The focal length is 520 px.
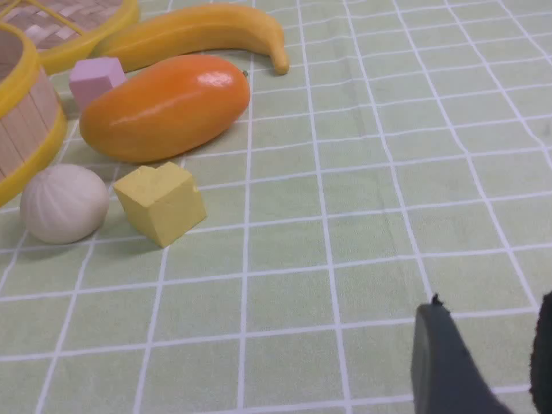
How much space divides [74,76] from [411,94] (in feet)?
0.865

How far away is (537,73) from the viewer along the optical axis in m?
0.395

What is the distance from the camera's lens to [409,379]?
0.757 ft

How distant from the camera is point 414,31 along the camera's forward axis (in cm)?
47.0

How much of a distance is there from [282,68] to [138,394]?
11.59 inches

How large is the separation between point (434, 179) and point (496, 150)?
0.049m

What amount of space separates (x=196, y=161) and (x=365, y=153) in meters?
0.118

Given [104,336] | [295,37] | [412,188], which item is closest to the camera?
[104,336]

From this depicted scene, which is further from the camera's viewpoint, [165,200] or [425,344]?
[165,200]

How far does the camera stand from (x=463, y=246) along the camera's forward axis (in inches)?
11.11

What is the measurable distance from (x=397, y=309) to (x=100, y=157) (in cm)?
24.8

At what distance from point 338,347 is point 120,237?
0.155m

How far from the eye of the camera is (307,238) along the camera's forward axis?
302mm

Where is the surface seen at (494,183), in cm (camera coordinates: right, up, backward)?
(13.3, 1.4, -31.5)

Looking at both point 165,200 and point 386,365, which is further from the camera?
point 165,200

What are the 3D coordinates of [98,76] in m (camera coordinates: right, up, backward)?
(-0.138, 0.102, -0.413)

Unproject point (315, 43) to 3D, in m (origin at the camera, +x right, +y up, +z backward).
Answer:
(0.037, 0.149, -0.479)

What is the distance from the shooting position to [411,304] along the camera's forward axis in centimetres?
25.9

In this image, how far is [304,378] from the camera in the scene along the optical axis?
9.37 inches

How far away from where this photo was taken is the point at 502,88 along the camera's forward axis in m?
0.387

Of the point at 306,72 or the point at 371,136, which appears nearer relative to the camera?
the point at 371,136

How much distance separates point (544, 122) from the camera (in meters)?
0.352

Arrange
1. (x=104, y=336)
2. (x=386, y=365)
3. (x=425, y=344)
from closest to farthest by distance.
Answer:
(x=425, y=344) < (x=386, y=365) < (x=104, y=336)
